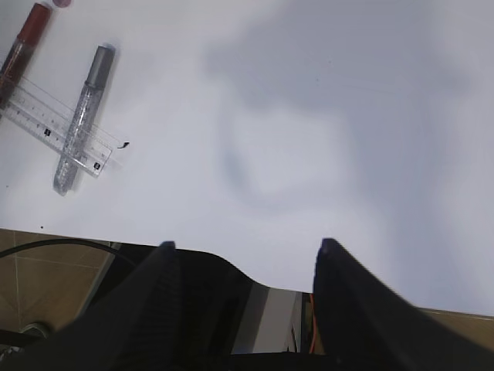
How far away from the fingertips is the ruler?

~28.6 centimetres

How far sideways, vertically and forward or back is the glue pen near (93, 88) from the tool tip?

left: 11.6 centimetres; up: 0.7 centimetres; forward: 20.7 centimetres

